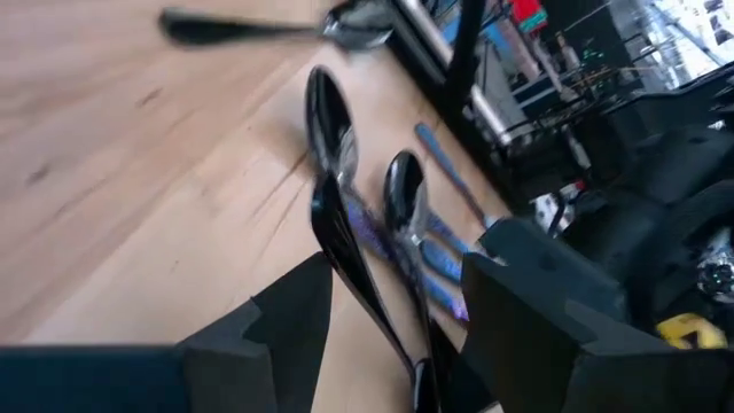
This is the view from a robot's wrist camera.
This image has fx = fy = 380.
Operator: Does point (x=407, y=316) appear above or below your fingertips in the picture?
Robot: below
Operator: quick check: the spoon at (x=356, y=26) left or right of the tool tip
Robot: left
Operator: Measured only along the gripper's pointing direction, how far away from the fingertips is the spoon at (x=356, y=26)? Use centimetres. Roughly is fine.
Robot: 22
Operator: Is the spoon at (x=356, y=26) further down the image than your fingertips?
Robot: no
